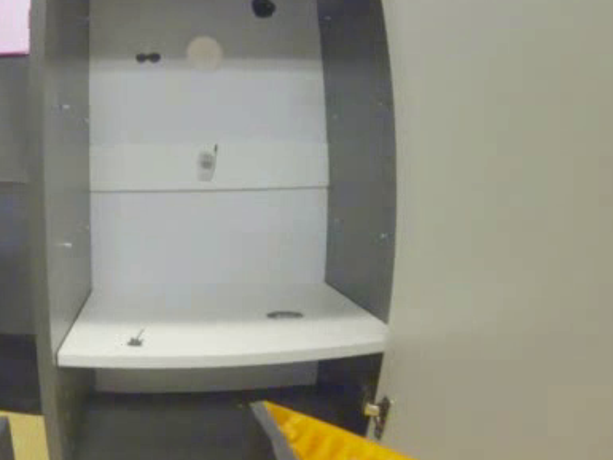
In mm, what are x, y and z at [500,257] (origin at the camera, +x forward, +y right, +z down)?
(388, 158, 29)

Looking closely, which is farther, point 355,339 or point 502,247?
point 355,339

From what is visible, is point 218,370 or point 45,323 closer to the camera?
point 45,323

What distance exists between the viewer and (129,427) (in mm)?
684

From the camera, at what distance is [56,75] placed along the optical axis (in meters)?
0.44

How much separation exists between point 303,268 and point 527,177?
0.49 meters

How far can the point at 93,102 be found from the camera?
2.197 feet

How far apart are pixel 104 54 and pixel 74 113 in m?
0.17

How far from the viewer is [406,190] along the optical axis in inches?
20.53

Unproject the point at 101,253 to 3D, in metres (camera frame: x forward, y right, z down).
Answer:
(0.708, -0.299, 0.045)

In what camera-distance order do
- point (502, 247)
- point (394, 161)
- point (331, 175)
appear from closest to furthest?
point (502, 247)
point (394, 161)
point (331, 175)

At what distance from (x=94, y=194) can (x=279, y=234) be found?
28.7 centimetres

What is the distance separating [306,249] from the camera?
799 mm

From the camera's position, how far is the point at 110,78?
672 millimetres

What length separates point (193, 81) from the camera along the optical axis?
0.71 metres

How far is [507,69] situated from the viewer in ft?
1.17

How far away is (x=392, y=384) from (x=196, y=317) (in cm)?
25.8
